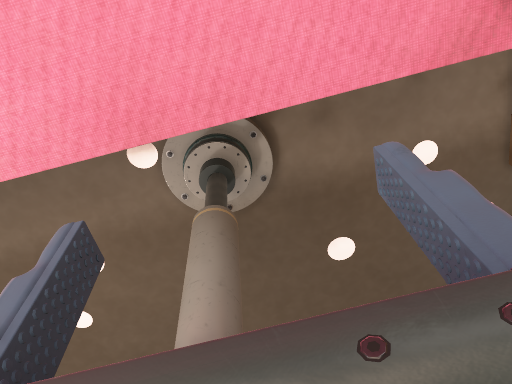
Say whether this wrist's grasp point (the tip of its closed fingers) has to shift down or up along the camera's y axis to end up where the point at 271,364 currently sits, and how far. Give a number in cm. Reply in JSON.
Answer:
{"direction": "down", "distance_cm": 2.0}

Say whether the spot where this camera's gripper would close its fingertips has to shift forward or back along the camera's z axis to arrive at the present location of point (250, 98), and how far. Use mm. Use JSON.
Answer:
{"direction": "forward", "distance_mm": 387}

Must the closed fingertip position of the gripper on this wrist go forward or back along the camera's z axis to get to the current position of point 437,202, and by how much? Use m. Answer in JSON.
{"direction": "back", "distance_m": 0.047}

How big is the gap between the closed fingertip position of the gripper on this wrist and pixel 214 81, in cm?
40.6

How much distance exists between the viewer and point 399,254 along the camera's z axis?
1641mm

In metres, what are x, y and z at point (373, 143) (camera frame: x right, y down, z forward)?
(0.418, -0.172, 1.408)

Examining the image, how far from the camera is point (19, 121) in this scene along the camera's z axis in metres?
0.532

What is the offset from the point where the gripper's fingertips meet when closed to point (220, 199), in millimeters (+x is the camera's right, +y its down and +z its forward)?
(-88, 15, 929)

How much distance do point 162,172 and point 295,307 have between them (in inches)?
32.78

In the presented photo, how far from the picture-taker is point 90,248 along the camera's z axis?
5.89 inches

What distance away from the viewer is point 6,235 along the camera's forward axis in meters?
1.475

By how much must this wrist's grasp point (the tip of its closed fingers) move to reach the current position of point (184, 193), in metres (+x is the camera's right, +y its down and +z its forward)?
(-0.243, 0.000, 1.241)

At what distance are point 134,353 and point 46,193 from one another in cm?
84.3

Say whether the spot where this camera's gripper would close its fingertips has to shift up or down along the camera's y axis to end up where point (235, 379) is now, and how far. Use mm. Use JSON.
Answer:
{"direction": "down", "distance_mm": 22}

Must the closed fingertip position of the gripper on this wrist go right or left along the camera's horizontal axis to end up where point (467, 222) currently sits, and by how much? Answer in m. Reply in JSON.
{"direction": "right", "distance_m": 0.059}

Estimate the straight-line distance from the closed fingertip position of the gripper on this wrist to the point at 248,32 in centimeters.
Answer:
40.6

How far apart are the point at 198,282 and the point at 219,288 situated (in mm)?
45

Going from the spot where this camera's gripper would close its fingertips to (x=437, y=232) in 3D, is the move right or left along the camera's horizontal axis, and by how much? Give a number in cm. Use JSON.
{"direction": "right", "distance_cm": 5.7}

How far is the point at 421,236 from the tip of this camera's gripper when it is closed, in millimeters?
68

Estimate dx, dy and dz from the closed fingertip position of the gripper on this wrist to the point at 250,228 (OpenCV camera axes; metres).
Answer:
(-0.012, 0.136, 1.382)
